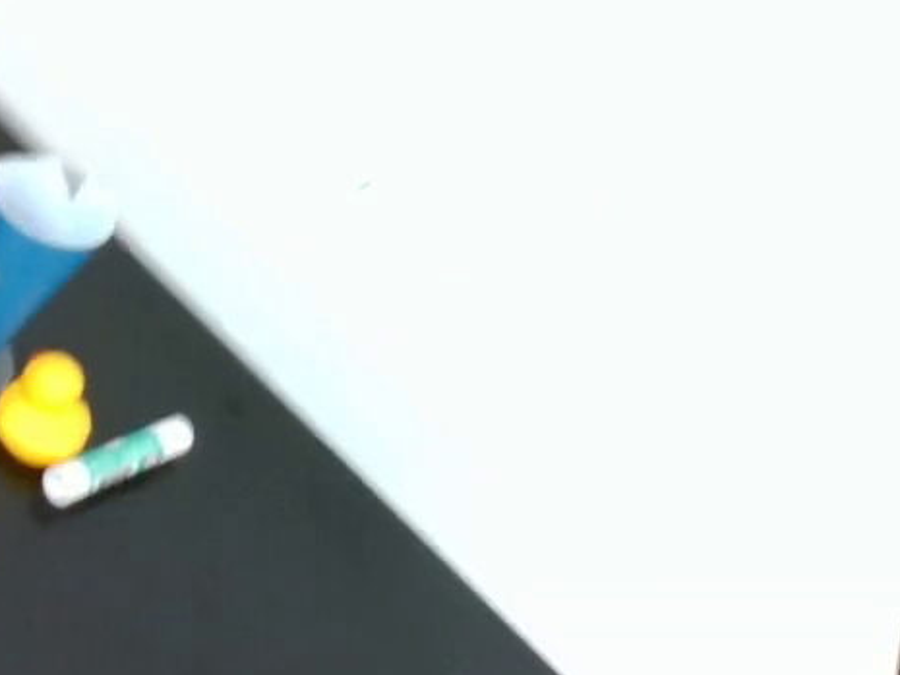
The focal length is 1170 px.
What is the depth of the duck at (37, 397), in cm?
61.2
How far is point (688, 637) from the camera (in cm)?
78.6
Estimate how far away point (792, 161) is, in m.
0.62
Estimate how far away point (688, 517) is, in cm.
74.2
